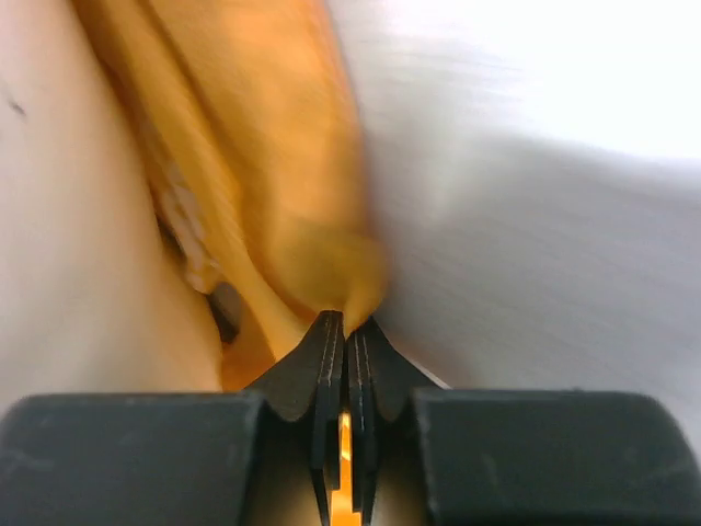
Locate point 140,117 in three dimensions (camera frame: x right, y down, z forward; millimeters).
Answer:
(-71, -49, 146)

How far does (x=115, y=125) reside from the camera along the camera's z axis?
0.468 feet

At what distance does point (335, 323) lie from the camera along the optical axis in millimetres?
127

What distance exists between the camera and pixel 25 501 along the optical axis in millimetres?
28

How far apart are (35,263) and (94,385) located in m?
0.043

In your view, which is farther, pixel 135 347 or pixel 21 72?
pixel 135 347

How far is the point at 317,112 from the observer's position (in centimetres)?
11.0

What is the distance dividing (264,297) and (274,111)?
65 mm

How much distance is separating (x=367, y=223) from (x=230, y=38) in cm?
6.0

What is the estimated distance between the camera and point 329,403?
76 millimetres

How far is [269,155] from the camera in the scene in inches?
4.88

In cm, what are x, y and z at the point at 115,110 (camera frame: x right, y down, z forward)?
(-7.8, -5.0, 14.2)

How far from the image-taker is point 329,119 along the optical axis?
110mm

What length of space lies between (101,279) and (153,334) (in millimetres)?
33

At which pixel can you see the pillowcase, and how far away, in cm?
(264, 144), 12.3 cm

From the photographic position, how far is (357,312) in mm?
127

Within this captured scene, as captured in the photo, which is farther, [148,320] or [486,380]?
[148,320]
